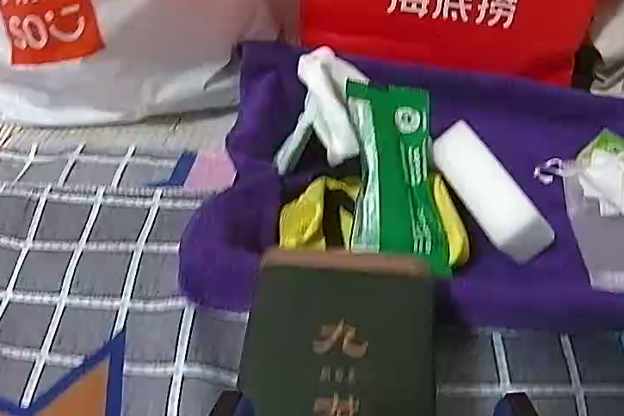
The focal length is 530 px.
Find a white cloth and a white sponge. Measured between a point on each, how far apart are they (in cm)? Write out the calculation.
White cloth: at (323, 94), depth ≈ 29.7 cm
White sponge: at (491, 189), depth ≈ 29.0 cm
Difference in the image plane ≈ 11.1 cm
Depth difference = 29.7 − 29.0 = 0.7 cm
Straight-line distance = √(difference in the image plane² + depth difference²) = √(11.1² + 0.7²) = 11.1 cm
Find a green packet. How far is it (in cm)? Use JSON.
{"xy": [396, 171], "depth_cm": 29.4}
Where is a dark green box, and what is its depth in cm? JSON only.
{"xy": [340, 404], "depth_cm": 19.2}
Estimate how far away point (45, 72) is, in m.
0.303
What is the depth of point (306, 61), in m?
0.304
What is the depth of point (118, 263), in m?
0.293
